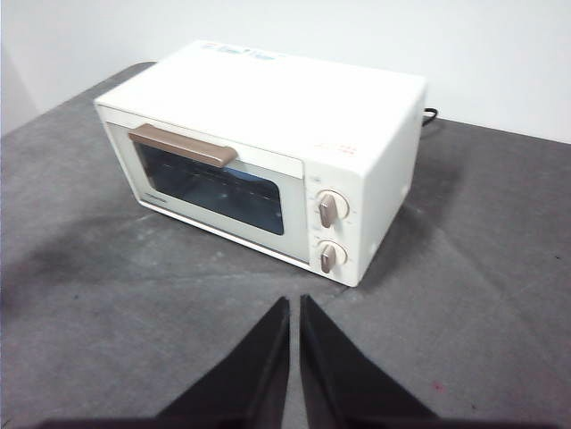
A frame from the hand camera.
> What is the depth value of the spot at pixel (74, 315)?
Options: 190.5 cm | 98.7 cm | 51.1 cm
51.1 cm
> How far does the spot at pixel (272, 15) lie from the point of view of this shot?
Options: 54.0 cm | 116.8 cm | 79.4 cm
79.4 cm
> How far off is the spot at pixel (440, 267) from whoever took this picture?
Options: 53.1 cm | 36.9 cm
53.1 cm
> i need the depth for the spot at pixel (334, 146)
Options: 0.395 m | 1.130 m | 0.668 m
0.395 m
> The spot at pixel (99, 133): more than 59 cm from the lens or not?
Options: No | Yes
Yes
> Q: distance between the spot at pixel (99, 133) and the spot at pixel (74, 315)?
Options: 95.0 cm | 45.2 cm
45.2 cm
